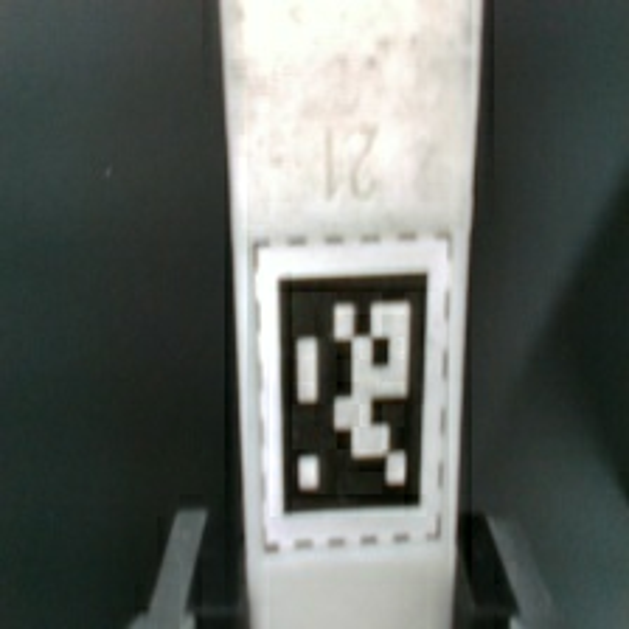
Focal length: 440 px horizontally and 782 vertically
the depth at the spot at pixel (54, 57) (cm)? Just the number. 8.5
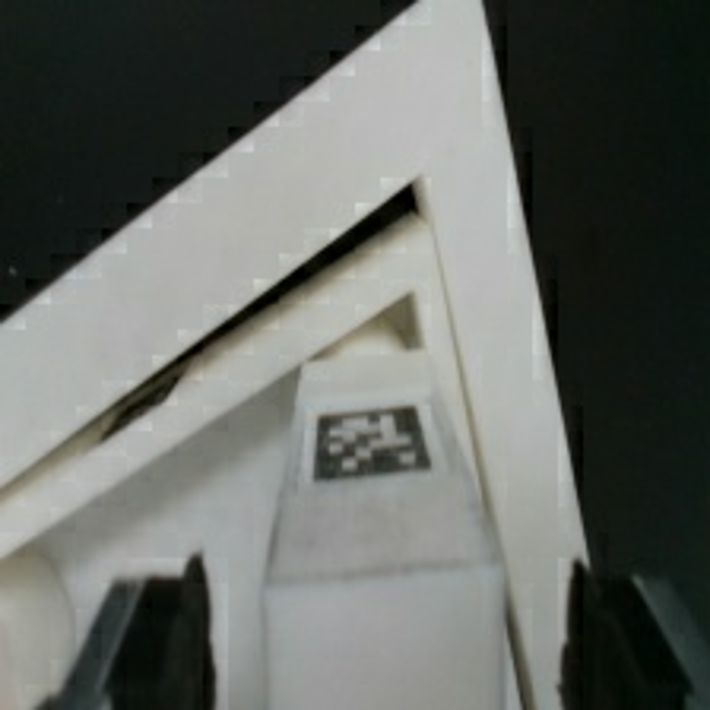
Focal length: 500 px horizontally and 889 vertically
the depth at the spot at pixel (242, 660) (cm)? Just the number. 16.4
